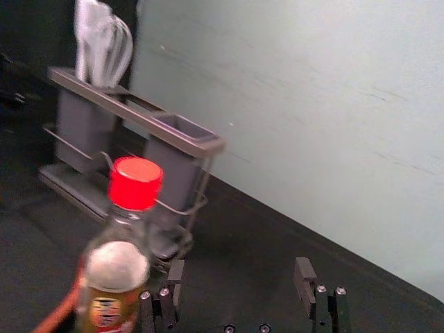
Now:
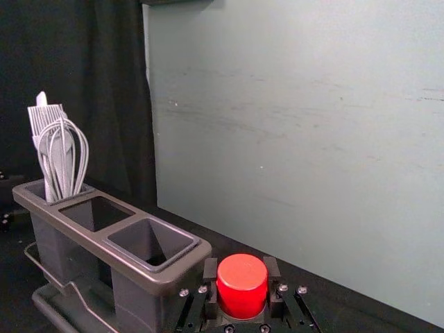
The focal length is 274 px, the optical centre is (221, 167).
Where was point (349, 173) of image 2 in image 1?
[302, 143]
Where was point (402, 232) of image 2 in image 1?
[328, 196]
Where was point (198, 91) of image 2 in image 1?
[188, 40]
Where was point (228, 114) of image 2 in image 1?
[212, 69]
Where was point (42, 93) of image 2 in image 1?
out of view
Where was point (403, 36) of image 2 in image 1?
[370, 41]
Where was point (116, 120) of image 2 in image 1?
hidden
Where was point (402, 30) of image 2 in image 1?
[370, 36]
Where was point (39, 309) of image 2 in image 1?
[48, 182]
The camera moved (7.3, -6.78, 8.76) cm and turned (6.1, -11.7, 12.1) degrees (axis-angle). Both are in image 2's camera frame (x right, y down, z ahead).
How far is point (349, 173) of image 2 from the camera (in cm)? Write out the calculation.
Same point in image 1: (302, 143)
Lens distortion: small
Corrected for the turn = (302, 143) rotated by (-6.1, 11.7, -12.1) degrees = (362, 147)
Shift in y = 147 - 173 = -26 px
Pixels from centre = 147 - 167 = -20 px
Depth = (focal length * move down - pixels from centre * move ahead) / shift = (274 * (-6.78) - (-20) * 8.76) / (-26) = (-1857.72 - (-175.2)) / (-26) = -1682.52 / (-26) = 64.7 cm
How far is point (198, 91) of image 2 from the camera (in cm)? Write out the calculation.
Same point in image 1: (188, 40)
Lens distortion: small
Corrected for the turn = (188, 40) rotated by (-6.1, 11.7, -12.1) degrees = (222, 78)
Shift in x = 222 - 198 = 24 px
Pixels from centre = 222 - 221 = 1 px
Depth = (focal length * move right - pixels from centre * move ahead) / shift = (274 * 7.3 - 1 * 8.76) / 24 = (2000.2 - 8.76) / 24 = 1991.44 / 24 = 83.0 cm
